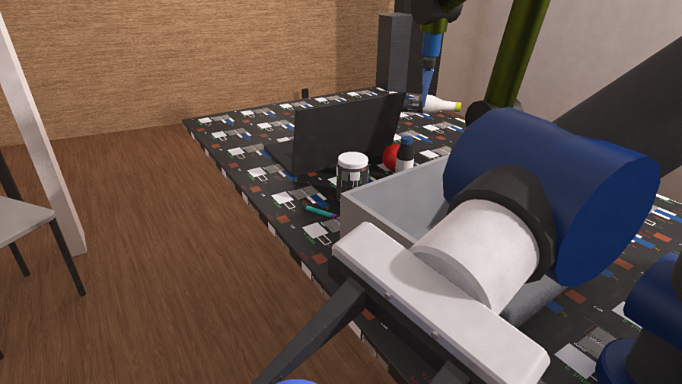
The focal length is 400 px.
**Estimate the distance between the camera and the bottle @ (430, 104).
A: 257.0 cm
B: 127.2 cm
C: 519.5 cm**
B

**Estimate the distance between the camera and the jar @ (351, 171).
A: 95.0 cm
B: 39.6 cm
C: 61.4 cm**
A

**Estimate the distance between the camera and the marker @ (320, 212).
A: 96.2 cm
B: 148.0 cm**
A

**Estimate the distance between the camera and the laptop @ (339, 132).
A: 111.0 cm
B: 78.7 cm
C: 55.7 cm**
A

